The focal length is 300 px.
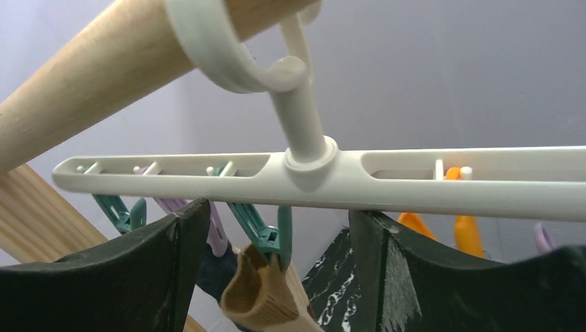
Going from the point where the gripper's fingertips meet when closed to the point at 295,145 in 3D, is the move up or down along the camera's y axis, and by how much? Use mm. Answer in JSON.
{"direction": "up", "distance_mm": 26}

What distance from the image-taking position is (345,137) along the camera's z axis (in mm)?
637

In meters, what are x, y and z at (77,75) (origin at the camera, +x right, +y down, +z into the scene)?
(-0.074, -0.032, 0.102)

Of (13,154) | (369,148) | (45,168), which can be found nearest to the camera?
(13,154)

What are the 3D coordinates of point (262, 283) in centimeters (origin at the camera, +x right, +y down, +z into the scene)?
(-1.9, 6.8, 17.9)

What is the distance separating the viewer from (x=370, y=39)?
0.463 m

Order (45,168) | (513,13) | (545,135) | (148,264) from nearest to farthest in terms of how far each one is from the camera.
(148,264)
(513,13)
(545,135)
(45,168)

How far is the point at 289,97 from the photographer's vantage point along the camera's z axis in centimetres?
9.6

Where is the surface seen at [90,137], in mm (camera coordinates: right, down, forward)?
(-335, -51, 490)

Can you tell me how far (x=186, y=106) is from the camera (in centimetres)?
58.1

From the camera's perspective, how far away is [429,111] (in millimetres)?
470

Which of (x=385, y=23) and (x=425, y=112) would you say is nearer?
(x=385, y=23)

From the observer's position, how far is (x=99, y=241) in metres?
0.251

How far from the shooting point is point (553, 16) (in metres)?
0.313

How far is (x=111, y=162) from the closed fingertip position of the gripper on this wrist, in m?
0.104

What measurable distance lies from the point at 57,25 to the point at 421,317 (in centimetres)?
60.9

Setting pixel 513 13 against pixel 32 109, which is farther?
pixel 513 13

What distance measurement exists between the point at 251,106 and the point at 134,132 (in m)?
0.245

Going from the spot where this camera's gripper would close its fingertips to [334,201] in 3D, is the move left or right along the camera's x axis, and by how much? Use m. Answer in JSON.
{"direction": "right", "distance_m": 0.023}

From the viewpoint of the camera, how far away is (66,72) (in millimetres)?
103

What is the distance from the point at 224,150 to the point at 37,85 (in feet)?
1.713

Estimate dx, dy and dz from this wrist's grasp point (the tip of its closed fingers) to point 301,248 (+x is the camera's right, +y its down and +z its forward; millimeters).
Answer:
(29, 189, 628)

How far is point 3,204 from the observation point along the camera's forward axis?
0.204m

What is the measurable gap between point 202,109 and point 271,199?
526 mm

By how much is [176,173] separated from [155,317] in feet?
0.267

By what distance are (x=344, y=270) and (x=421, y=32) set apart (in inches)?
20.87

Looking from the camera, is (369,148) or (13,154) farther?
(369,148)
